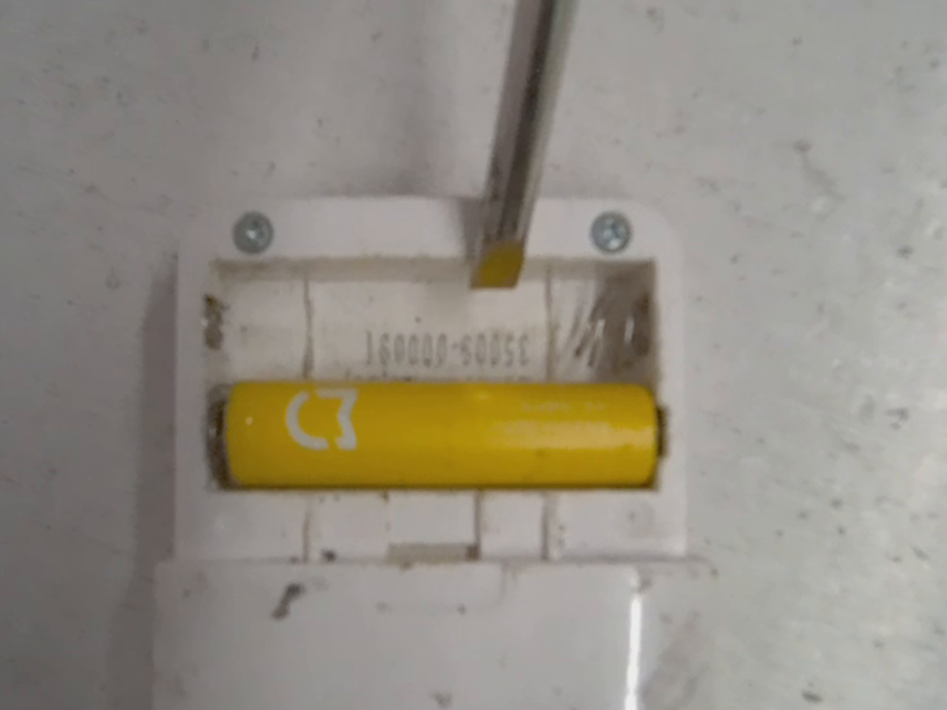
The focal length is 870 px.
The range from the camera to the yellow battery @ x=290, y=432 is 0.093 m.
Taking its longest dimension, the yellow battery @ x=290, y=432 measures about 0.047 m.
